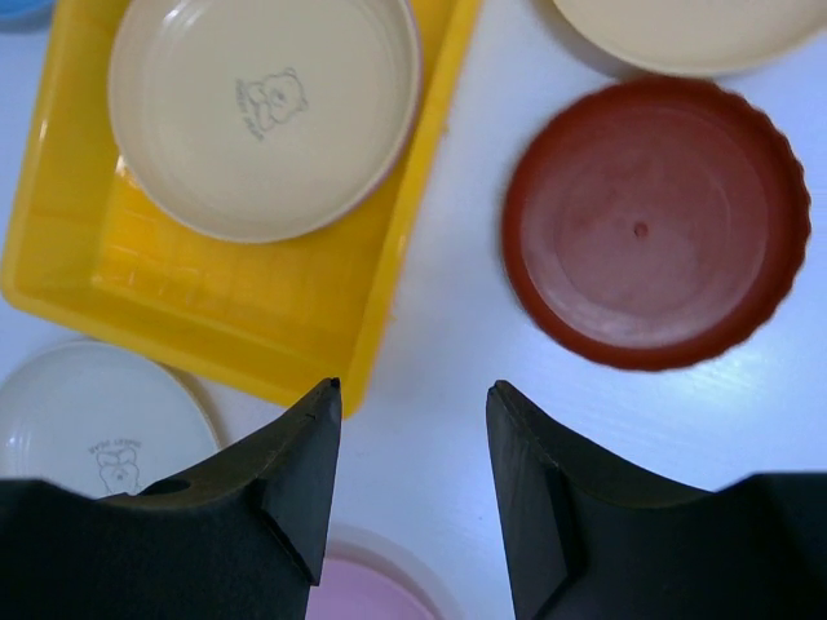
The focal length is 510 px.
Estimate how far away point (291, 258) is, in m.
0.34
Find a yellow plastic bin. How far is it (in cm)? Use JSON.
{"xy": [403, 233], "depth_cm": 28.1}
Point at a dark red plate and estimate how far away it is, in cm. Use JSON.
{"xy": [653, 220], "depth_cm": 31.1}
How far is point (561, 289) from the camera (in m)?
0.32
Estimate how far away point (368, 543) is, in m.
0.35
